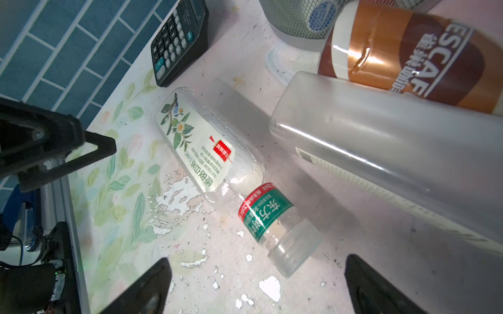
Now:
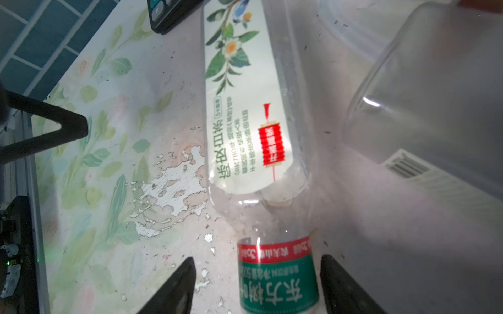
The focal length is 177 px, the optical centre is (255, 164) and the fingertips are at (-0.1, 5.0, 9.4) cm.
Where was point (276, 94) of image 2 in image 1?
[212, 129]
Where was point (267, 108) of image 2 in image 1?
[211, 138]
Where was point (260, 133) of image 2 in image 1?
[215, 150]
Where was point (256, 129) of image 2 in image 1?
[212, 149]
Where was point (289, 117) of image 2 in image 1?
[223, 134]
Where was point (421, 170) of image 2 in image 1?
[310, 157]
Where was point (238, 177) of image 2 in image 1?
[216, 177]
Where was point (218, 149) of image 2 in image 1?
[199, 173]
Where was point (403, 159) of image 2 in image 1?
[300, 152]
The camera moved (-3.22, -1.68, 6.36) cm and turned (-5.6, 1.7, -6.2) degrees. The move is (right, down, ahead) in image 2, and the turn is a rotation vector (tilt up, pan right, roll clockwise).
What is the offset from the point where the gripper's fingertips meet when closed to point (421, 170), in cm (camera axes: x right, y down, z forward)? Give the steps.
In image 1: (310, 157)
Lens distortion: small
With the camera's turn undone = (310, 157) rotated by (5.6, -1.7, 6.2) degrees = (306, 145)
Disparity in x = 306 - 421 = -115 px
Pixels from centre = 306 - 255 = 51 px
Depth = (focal length * move right - pixels from centre * move ahead) / disparity = (177 * (-3.22) - 51 * 6.36) / (-115) = (-569.94 - 324.36) / (-115) = -894.3 / (-115) = 7.8 cm
Right of the camera = (x - centre x) * depth / focal length = (421 - 255) * 7.8 / 177 = 7.3 cm
Down from the camera = (y - centre y) * depth / focal length = (170 - 164) * 7.8 / 177 = 0.3 cm
Offset = (right, down, depth) - fingertips = (7.3, 0.3, 7.8) - (-0.1, 5.0, 9.4) = (7.4, -4.7, -1.6) cm
Would closing now pinch that exact spot? no
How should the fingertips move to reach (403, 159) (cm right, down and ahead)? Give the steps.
In image 1: (300, 152)
Lens distortion: small
With the camera's turn undone = (300, 152) rotated by (5.6, -1.7, 6.2) degrees = (297, 139)
Disparity in x = 297 - 403 = -106 px
Pixels from centre = 297 - 255 = 42 px
Depth = (focal length * move right - pixels from centre * move ahead) / disparity = (177 * (-3.22) - 42 * 6.36) / (-106) = (-569.94 - 267.12) / (-106) = -837.06 / (-106) = 7.9 cm
Right of the camera = (x - centre x) * depth / focal length = (403 - 255) * 7.9 / 177 = 6.6 cm
Down from the camera = (y - centre y) * depth / focal length = (159 - 164) * 7.9 / 177 = -0.2 cm
Offset = (right, down, depth) - fingertips = (6.6, -0.2, 7.9) - (-0.1, 5.0, 9.4) = (6.7, -5.2, -1.5) cm
Would closing now pinch that exact spot? no
